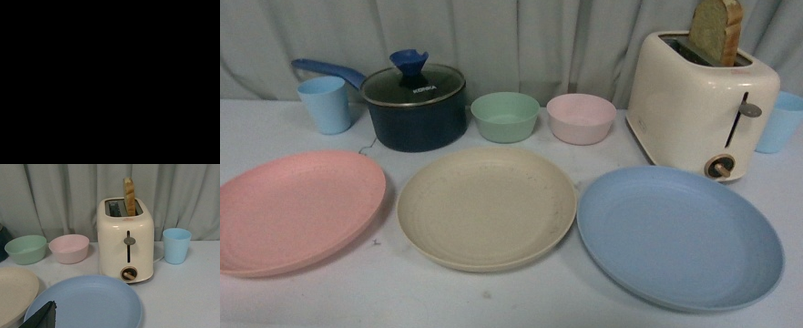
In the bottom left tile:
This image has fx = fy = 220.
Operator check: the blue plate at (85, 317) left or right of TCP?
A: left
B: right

A

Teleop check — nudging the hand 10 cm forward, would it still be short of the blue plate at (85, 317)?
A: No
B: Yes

B

